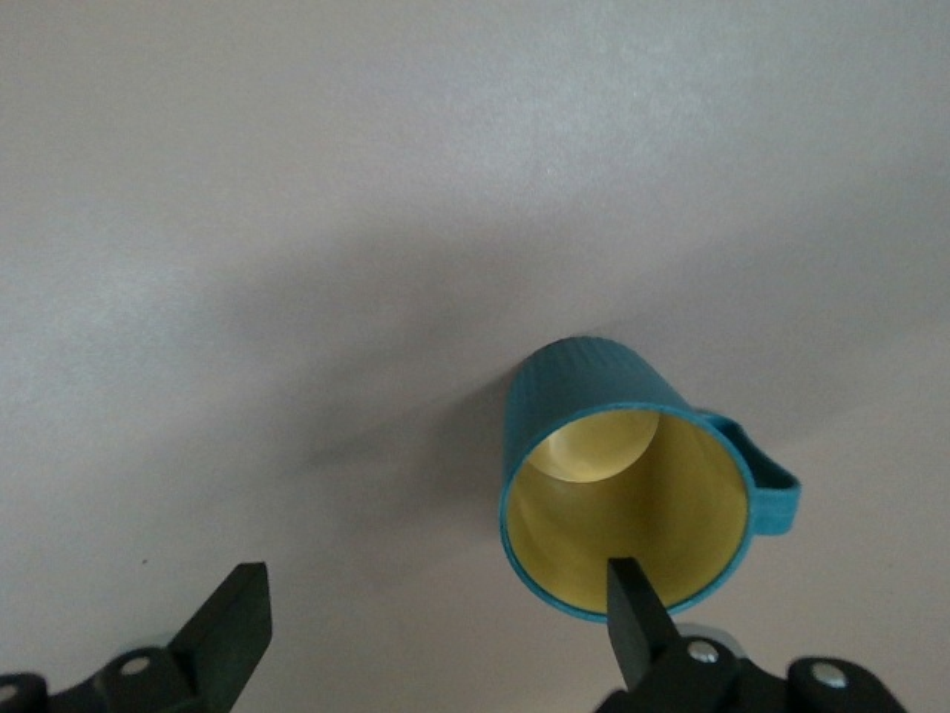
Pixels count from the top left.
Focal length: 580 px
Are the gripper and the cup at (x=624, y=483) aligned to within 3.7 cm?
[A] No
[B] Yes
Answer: A
